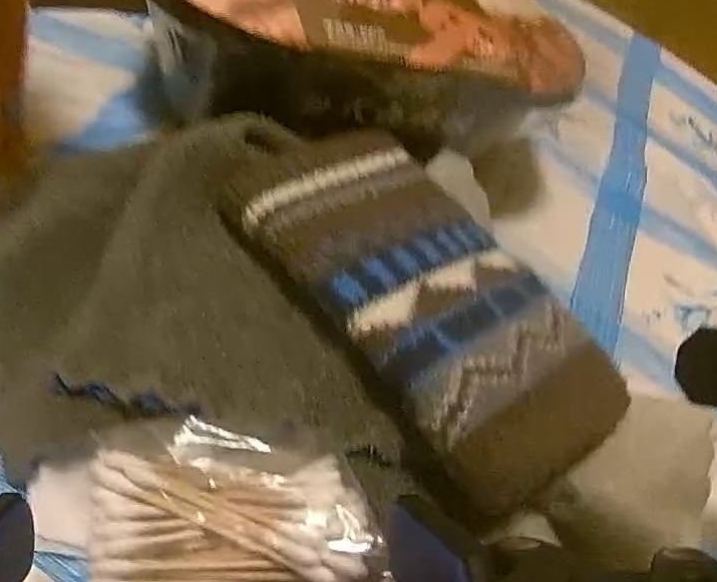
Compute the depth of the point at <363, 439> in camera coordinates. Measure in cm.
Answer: About 22.0 cm
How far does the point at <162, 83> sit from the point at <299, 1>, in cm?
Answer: About 10.5 cm
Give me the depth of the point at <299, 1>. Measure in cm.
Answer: About 27.6 cm
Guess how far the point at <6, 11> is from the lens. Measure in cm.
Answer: About 21.7 cm
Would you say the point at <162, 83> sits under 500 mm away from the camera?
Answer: Yes
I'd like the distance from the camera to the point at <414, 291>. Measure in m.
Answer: About 0.235 m
